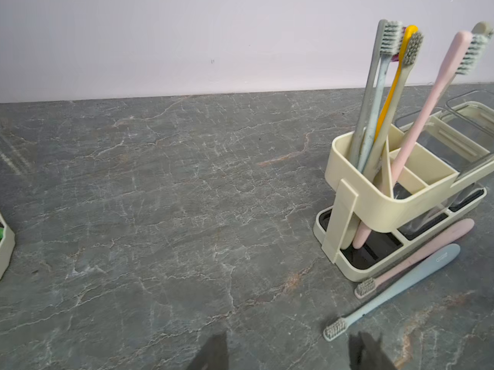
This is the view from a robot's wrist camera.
Question: So is the pink toothbrush at (461, 228) left of the fingers, or right of them? Answer in a sentence.
Answer: With respect to the fingers, the pink toothbrush at (461, 228) is located on the right.

Question: Along the gripper's pointing direction, would the pink toothbrush at (461, 228) lie beyond a 90 mm advance?
Answer: yes

